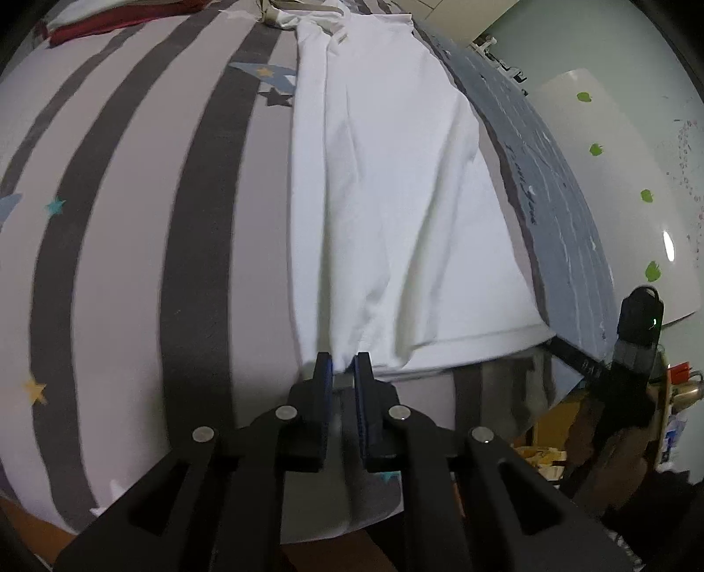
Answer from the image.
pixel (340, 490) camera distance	5.6 in
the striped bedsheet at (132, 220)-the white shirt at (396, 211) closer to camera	the striped bedsheet
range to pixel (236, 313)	5.8 in
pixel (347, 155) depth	7.3 in
